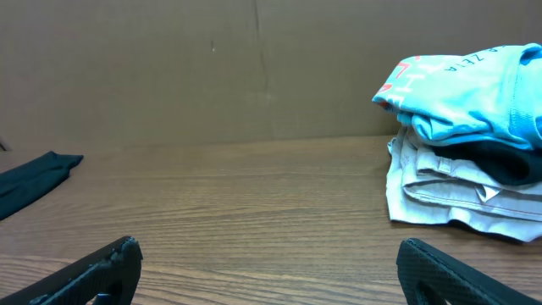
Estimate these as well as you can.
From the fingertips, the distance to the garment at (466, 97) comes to 31.4 centimetres.
